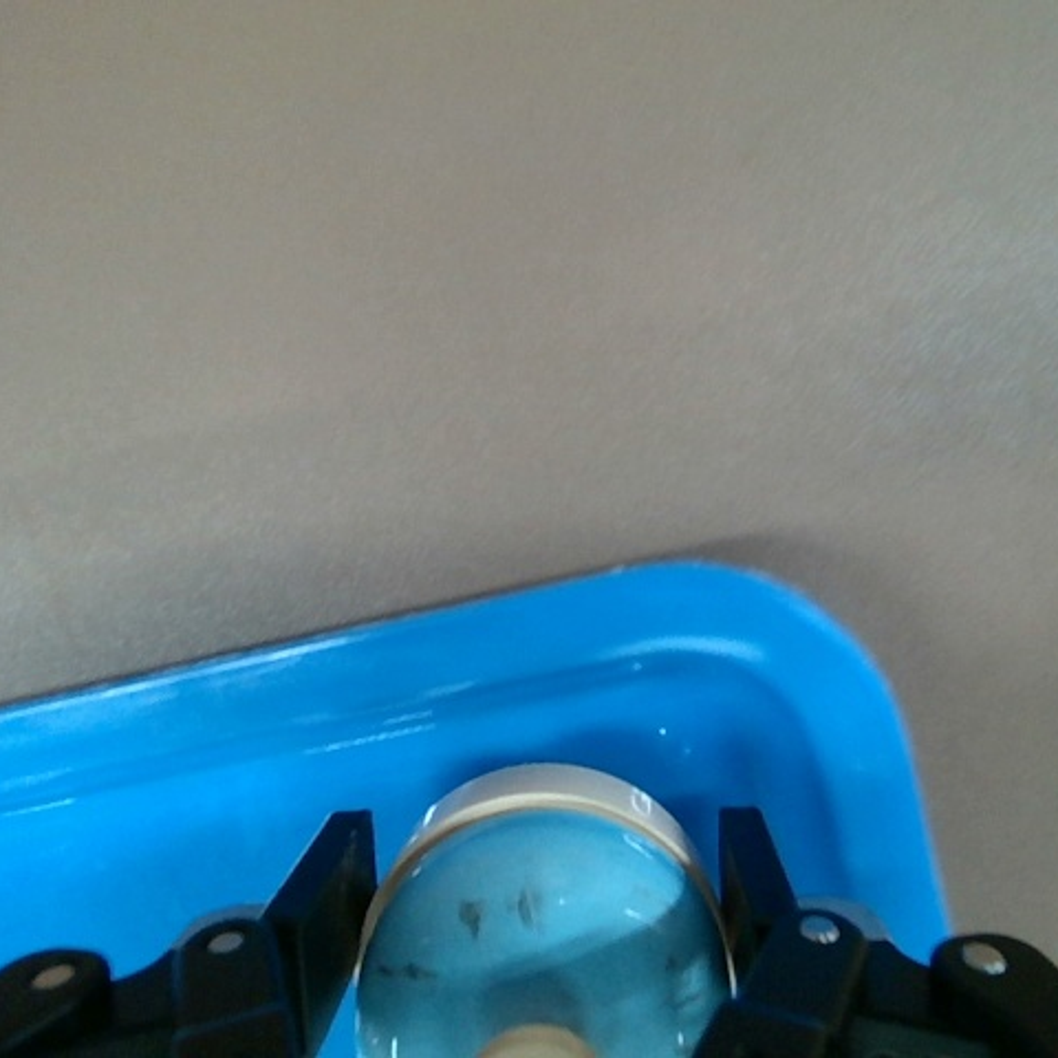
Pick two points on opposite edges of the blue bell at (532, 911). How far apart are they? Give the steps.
Actual size: about 5.5 cm
Edges: (369, 911), (719, 911)
Size in the image = 719 - 369 = 350 px
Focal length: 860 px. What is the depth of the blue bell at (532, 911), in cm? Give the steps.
Distance from the camera = focal length * actual size / size in the image = 860 * 5.5 / 350 = 13.5 cm
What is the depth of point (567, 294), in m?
0.169
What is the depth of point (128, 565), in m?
0.181
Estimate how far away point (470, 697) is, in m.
0.160
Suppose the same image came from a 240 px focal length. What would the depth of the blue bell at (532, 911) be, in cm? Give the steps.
Distance from the camera = focal length * actual size / size in the image = 240 * 5.5 / 350 = 3.8 cm
